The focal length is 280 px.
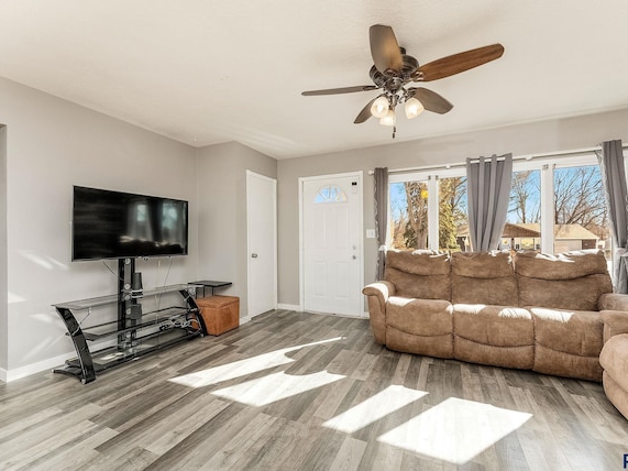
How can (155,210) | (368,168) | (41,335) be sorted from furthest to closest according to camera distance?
(368,168) > (155,210) > (41,335)

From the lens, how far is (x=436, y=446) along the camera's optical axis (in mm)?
1642

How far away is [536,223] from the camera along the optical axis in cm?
352

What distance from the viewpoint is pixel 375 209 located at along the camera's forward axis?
167 inches

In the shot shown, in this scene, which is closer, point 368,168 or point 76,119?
point 76,119

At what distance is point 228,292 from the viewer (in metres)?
4.10

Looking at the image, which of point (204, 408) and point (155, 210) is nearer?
point (204, 408)

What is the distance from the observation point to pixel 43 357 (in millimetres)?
2695

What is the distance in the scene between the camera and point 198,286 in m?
3.62

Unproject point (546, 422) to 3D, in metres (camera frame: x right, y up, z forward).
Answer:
(1.54, -1.23, 1.82)

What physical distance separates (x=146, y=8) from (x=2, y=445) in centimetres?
279

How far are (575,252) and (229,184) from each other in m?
4.33

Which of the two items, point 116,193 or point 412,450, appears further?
point 116,193

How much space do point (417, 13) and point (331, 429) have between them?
8.88 ft

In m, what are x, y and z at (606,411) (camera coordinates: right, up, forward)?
(2.05, -1.23, 1.92)

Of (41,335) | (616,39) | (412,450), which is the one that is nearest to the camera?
(412,450)

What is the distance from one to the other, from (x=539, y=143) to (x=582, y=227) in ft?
3.75

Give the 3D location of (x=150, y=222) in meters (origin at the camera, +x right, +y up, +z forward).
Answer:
(-1.89, 0.14, 3.28)

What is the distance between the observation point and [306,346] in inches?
127

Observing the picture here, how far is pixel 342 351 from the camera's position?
3.06 m

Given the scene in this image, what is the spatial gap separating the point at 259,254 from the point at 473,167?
11.0 feet

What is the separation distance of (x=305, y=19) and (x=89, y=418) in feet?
10.0

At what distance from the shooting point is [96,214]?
278 cm
